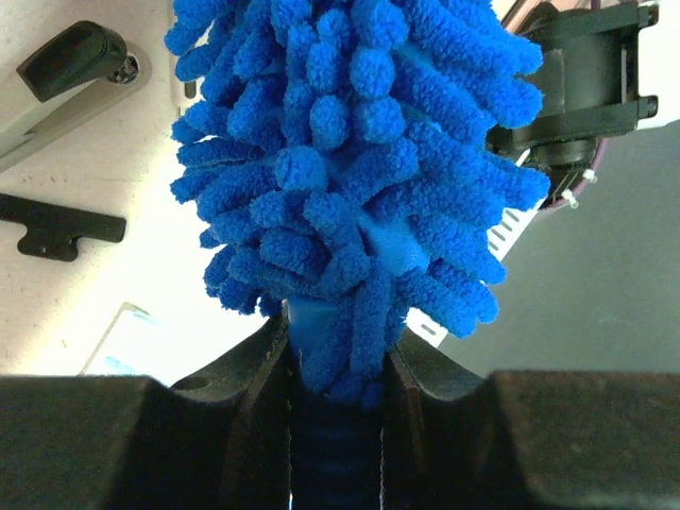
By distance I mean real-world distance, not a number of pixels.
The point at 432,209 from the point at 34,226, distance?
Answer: 13.7 in.
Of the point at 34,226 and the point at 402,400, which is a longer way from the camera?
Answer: The point at 34,226.
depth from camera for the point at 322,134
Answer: 3.2 in.
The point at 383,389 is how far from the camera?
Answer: 4.0 in.
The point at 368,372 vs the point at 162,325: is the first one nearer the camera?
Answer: Yes.
